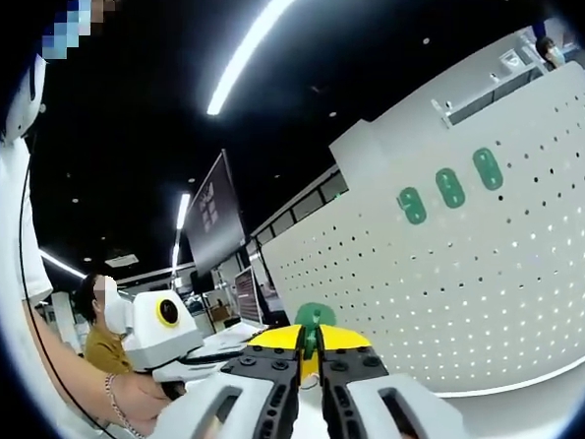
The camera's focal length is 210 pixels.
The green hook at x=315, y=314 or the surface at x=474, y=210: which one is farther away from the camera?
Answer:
The surface at x=474, y=210, it's more distant.
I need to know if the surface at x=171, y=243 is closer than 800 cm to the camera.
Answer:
Yes.
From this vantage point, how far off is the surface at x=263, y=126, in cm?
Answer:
244.6 cm from the camera.
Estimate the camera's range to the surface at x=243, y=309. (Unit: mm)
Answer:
It's 912 mm away.
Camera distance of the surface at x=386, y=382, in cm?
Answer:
Maybe 5.0 cm.
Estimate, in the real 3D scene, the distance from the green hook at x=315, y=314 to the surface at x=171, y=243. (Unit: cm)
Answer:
517.2 cm or so.
